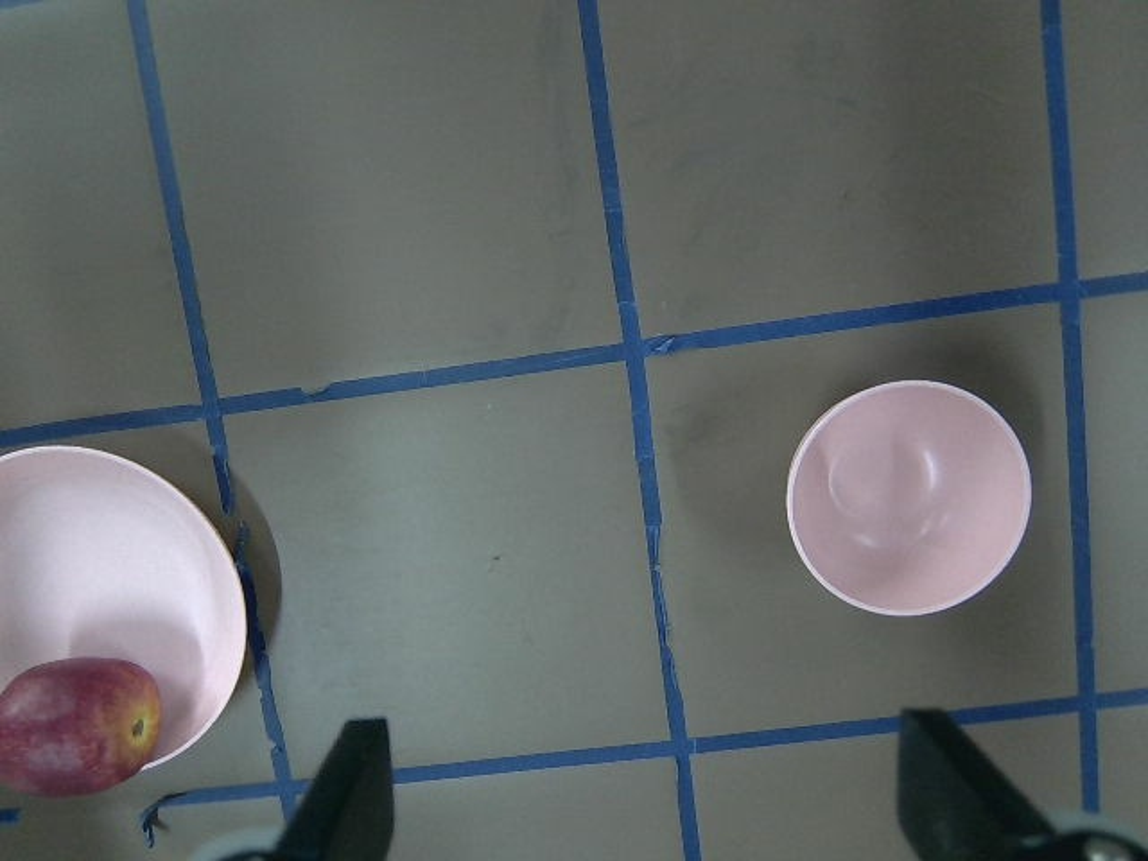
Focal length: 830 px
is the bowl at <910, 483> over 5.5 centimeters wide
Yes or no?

yes

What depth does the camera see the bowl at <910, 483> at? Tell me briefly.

The bowl at <910, 483> is at a depth of 18 inches.

